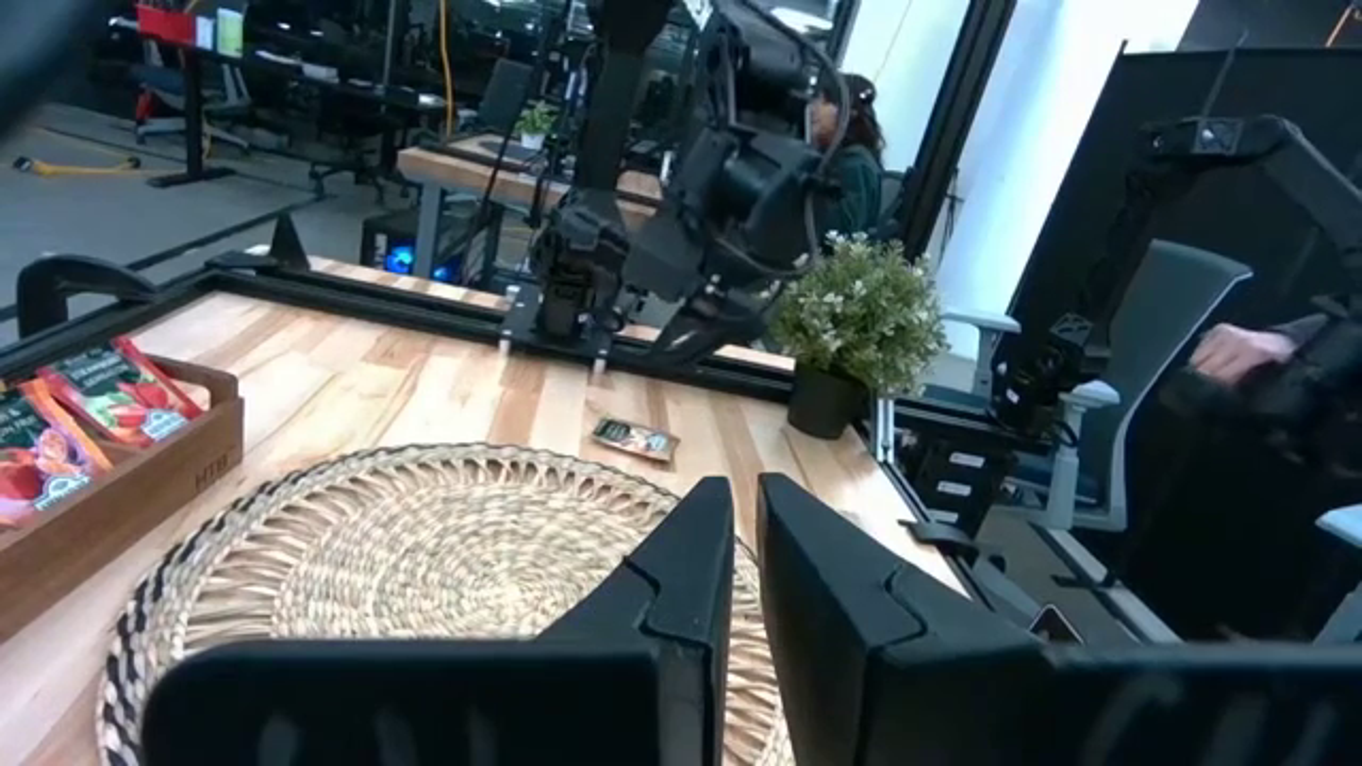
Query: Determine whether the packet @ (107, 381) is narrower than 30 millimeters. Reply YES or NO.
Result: NO
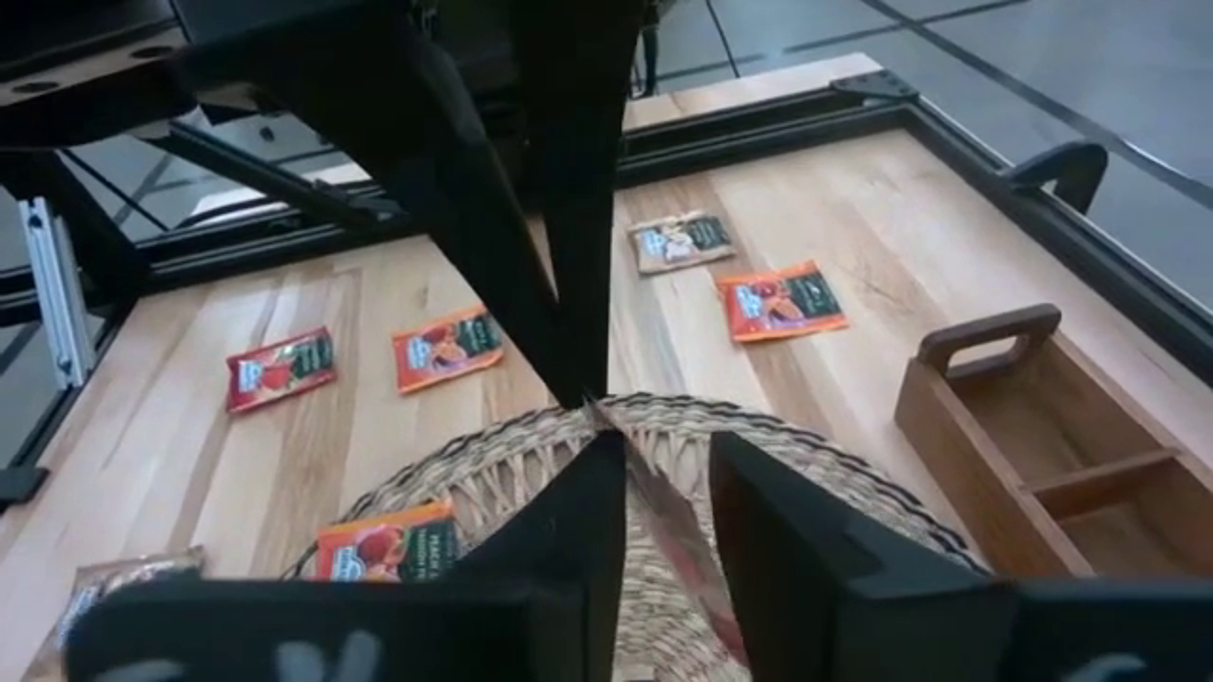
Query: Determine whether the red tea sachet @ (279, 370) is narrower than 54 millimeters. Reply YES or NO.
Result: NO
